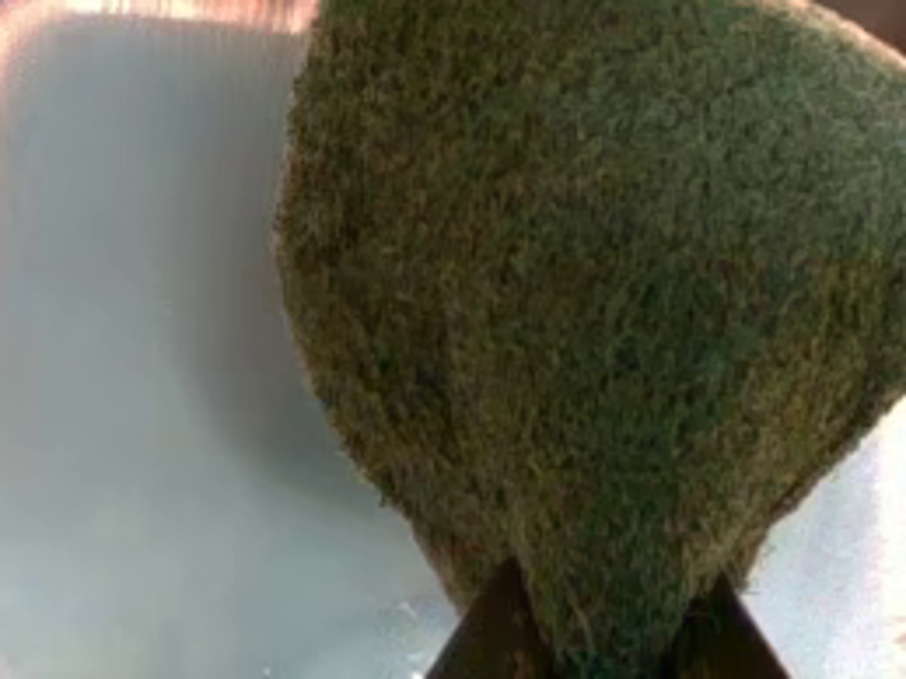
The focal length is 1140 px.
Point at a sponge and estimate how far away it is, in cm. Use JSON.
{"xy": [655, 222], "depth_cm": 8.6}
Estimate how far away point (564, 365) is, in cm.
8.6
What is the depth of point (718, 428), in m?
0.085
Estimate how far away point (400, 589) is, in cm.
18.6
